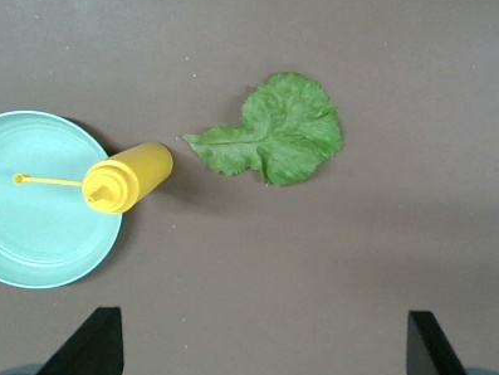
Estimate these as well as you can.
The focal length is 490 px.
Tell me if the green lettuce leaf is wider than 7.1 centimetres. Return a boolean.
True
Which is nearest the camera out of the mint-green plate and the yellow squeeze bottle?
The yellow squeeze bottle.
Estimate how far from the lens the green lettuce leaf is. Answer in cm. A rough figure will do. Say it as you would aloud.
Fifty-four centimetres.
